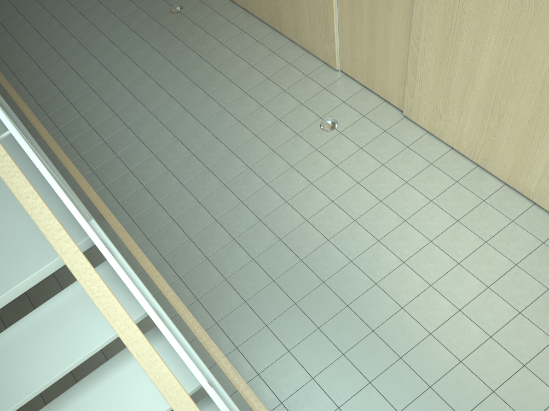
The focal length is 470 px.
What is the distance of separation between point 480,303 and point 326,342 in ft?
4.24

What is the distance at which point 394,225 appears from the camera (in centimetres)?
439

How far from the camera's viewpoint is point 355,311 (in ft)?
12.7

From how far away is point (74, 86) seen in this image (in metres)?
6.66

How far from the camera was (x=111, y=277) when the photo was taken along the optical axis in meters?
2.73

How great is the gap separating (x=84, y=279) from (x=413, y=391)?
261cm

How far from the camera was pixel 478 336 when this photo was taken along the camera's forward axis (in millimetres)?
3553

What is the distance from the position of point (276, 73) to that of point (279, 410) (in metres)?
4.06

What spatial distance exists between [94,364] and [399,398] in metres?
2.65

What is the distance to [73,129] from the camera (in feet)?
20.1

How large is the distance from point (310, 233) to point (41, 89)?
4.38m

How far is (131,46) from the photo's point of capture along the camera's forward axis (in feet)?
22.9

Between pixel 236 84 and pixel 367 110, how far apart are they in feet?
5.31

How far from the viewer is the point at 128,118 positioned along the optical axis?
605 cm

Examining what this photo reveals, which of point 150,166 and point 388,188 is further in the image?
point 150,166

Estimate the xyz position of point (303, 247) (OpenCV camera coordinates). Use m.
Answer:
(0.27, 0.39, 4.40)

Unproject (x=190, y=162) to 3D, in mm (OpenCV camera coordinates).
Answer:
(-907, -442, 5394)

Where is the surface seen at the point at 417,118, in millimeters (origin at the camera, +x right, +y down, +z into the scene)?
(1438, -826, 5105)

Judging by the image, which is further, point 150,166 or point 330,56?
point 330,56

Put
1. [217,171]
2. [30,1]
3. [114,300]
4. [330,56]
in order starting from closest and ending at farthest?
[114,300] → [217,171] → [330,56] → [30,1]

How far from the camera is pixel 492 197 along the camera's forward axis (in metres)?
4.42

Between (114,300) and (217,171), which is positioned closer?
(114,300)

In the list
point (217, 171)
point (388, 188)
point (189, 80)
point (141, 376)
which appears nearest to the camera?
point (141, 376)
